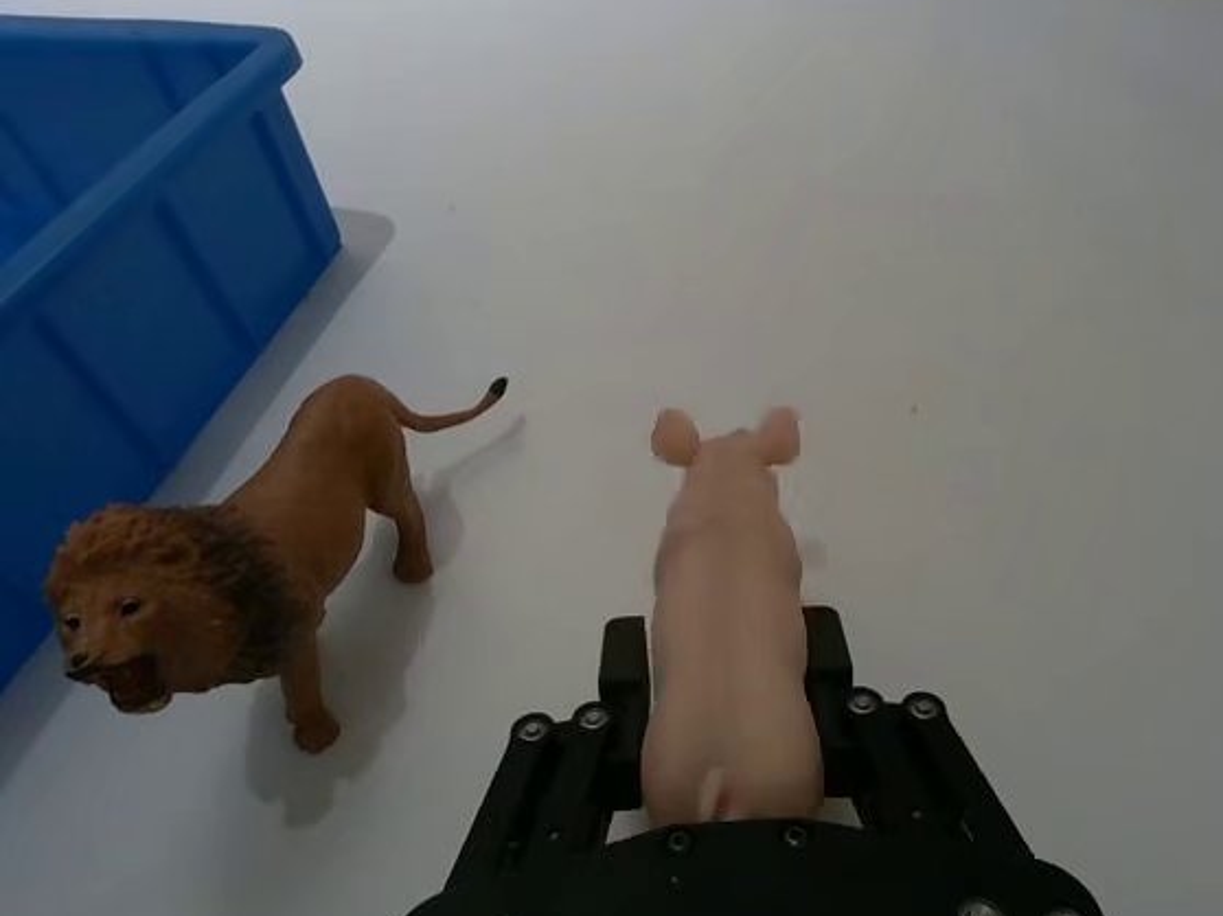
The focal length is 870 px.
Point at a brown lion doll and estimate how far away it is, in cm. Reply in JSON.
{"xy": [248, 548], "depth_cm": 15.1}
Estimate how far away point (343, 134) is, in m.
0.364
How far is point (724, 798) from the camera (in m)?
0.140
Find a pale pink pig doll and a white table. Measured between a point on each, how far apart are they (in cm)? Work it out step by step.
Pale pink pig doll: at (722, 597), depth ≈ 16.0 cm
White table: at (1096, 290), depth ≈ 27.4 cm
Gap across the image ≈ 14.4 cm
Depth gap = 27.4 - 16.0 = 11.4 cm
Distance = √(gap across the image² + depth gap²) = √(14.4² + 11.4²) = 18.4 cm
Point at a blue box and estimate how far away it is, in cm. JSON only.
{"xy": [132, 224], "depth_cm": 21.4}
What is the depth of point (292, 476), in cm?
17.5
